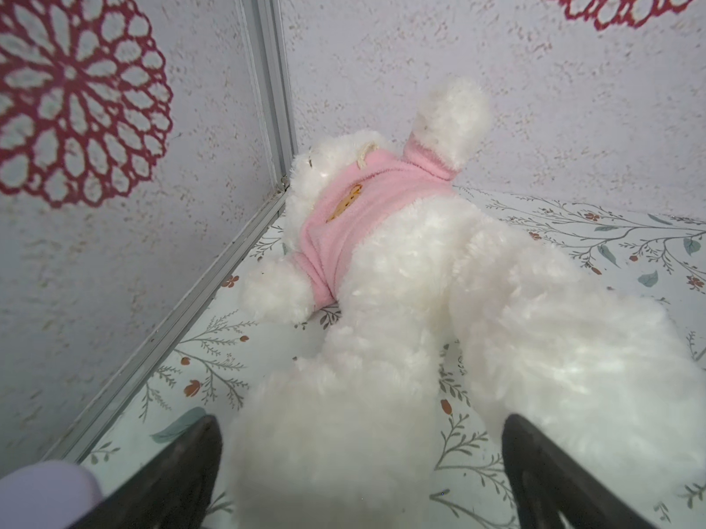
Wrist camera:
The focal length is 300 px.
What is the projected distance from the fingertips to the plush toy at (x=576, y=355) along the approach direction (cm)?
approximately 0.8 cm

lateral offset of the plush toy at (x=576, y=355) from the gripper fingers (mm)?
66 mm to the right

